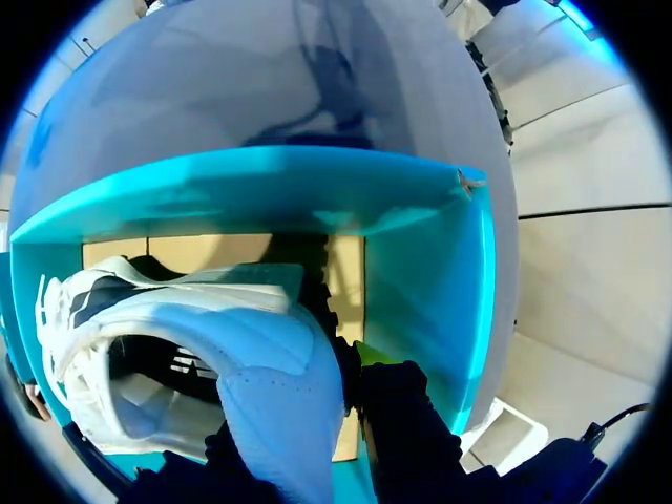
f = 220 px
The surface at (x=429, y=279) — depth, in centimetres?

9.1

Can you tell how far the surface at (x=446, y=146) is from the camera, in centimetres?

21.1

Estimate the camera's range to the surface at (x=423, y=107). (in centimetres)

20.6

What's the camera's distance to the surface at (x=314, y=82), in centimetres?

18.7

From the camera's point of view, is the surface at (x=270, y=249) more than 10 cm away? Write 1 for yes and 0 for no.

1

Measure the surface at (x=270, y=249) to the surface at (x=271, y=130), straight line. (in centimetres)

11.5

Work out how far the surface at (x=354, y=259) is from the camera's viewpoint. (in centimetres)

19.3

